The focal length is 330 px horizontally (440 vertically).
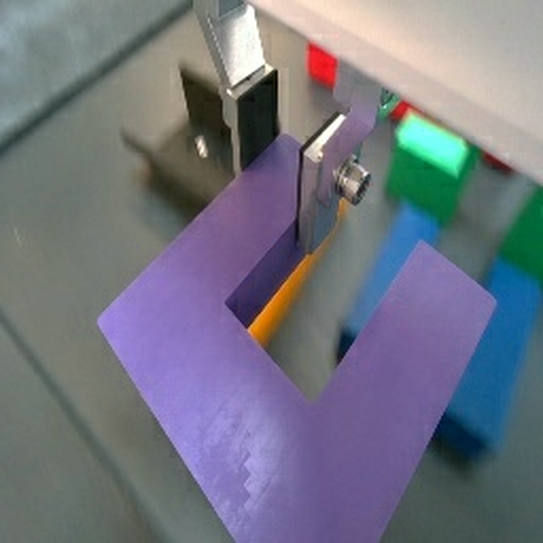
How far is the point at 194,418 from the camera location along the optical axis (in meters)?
0.107

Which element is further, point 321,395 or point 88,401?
point 88,401

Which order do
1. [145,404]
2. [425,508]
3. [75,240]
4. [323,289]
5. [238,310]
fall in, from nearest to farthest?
[238,310], [425,508], [145,404], [323,289], [75,240]

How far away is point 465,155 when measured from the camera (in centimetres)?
25.4

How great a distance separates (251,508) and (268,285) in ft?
0.232

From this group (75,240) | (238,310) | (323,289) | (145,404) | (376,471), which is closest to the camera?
(376,471)

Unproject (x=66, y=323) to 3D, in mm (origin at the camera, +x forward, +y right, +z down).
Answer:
(263, -159, 31)

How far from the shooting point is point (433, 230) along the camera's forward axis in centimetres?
24.8

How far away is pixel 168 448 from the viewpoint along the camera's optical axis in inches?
8.55

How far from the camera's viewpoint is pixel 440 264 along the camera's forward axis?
128mm

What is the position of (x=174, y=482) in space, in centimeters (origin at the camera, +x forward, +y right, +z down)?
(20.8, -5.7, 10.0)

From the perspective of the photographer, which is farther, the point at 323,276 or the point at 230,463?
the point at 323,276

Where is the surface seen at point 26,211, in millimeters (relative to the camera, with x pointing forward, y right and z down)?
(319, -233, -44)

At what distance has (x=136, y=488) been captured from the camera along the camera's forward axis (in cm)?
20.7

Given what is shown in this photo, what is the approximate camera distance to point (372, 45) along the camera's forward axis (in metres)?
0.068

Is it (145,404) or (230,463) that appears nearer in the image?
(230,463)

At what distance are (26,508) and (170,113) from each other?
0.307 m

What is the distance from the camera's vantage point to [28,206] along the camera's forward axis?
0.321 metres

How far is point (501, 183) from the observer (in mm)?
306

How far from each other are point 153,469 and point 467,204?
303 millimetres

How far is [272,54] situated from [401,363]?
1.271 feet

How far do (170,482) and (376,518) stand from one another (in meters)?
0.154

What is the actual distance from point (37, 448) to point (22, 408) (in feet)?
0.094
